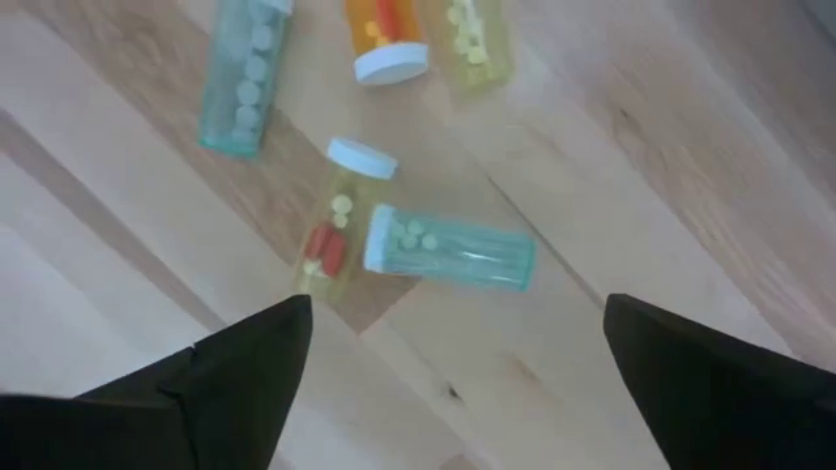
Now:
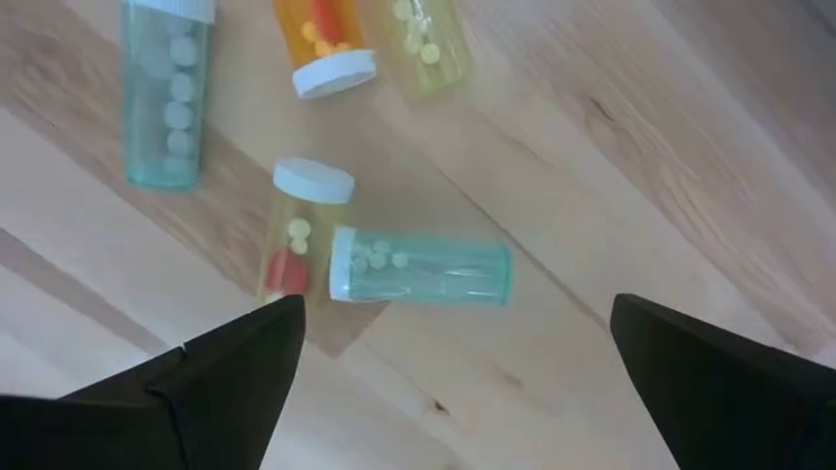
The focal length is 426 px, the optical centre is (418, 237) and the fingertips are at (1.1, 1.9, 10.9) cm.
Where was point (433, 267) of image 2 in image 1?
[461, 249]
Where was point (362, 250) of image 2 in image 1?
[397, 228]
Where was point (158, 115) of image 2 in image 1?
[232, 92]
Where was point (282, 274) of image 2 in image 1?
[321, 247]
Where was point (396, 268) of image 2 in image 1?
[426, 249]
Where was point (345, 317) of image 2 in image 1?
[373, 293]
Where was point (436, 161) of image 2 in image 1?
[473, 152]
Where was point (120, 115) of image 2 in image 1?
[199, 92]
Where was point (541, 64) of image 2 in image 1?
[577, 75]
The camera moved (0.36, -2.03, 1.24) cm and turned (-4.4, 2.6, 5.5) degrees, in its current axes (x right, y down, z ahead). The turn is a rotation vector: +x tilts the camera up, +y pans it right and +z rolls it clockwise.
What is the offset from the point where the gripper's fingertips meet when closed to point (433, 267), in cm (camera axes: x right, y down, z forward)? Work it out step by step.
Same point in image 1: (461, 249)
Lens distortion: small
With the camera's turn undone = (461, 249) rotated by (4.4, -2.6, -5.5) degrees = (441, 213)
Disparity in y = 213 − 267 = -54 px
Pixels from centre = 213 − 237 = -24 px
Depth = (focal length × move down − pixels from centre × move ahead) / disparity = (426 × (-2.03) − (-24) × 1.24) / (-54) = (-864.78 − (-29.76)) / (-54) = -835.02 / (-54) = 15.5 cm
Right of the camera = (x − centre x) × depth / focal length = (433 − 418) × 15.5 / 426 = 0.5 cm
Down from the camera = (y − centre y) × depth / focal length = (267 − 237) × 15.5 / 426 = 1.1 cm
Offset = (right, down, depth) − fingertips = (0.5, 1.1, 15.5) − (1.1, 1.9, 10.9) = (-0.6, -0.8, 4.6) cm
Between the fingers? no
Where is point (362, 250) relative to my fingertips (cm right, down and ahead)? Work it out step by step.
Same point in image 1: (397, 228)
Lens distortion: small
With the camera's turn undone = (397, 228) rotated by (4.4, -2.6, -5.5) degrees = (375, 198)
Disparity in y = 198 − 250 = -52 px
Pixels from centre = 198 − 237 = -39 px
Depth = (focal length × move down − pixels from centre × move ahead) / disparity = (426 × (-2.03) − (-39) × 1.24) / (-52) = (-864.78 − (-48.36)) / (-52) = -816.42 / (-52) = 15.7 cm
Right of the camera = (x − centre x) × depth / focal length = (362 − 418) × 15.7 / 426 = -2.1 cm
Down from the camera = (y − centre y) × depth / focal length = (250 − 237) × 15.7 / 426 = 0.5 cm
Offset = (right, down, depth) − fingertips = (-2.1, 0.5, 15.7) − (1.1, 1.9, 10.9) = (-3.2, -1.4, 4.8) cm
Between the fingers? no
